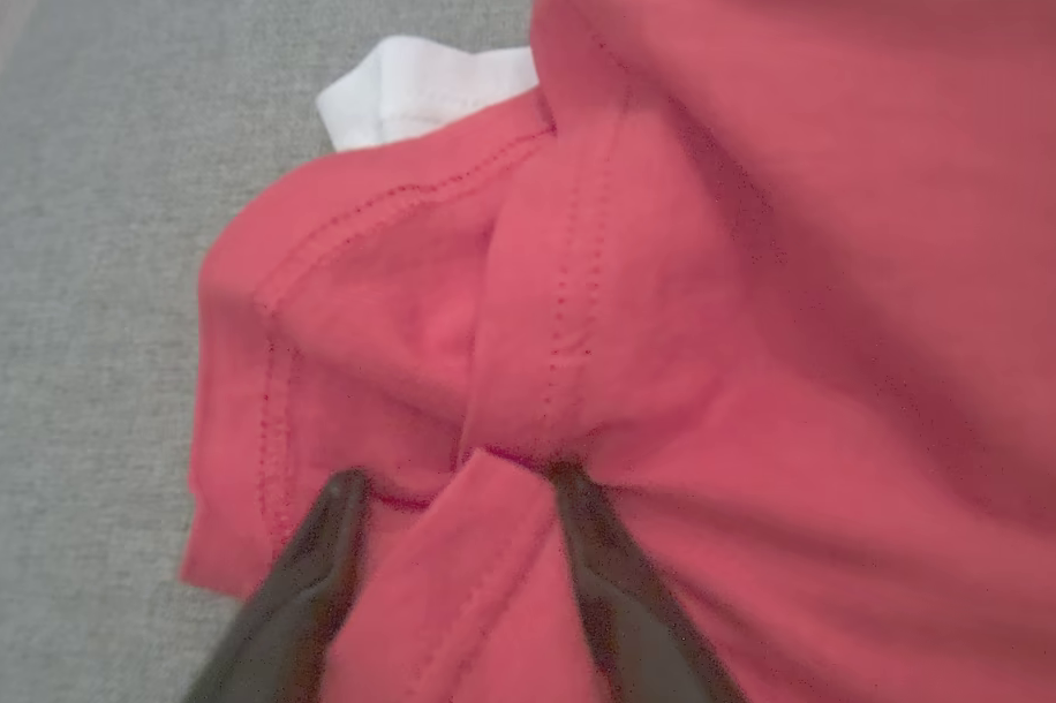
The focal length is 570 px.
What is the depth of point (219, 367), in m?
0.097
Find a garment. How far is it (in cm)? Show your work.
Location: (417, 83)
Edges: (324, 120), (488, 50)
Span in pixels = √((488 - 324)² + (120 - 50)²) = 178 px
Physical span ≈ 3.5 cm
Depth = focal length · physical span / span in pixels = 570 · 3.5 / 178 = 11.2 cm
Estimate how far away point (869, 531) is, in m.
0.075
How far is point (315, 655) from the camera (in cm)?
7.6
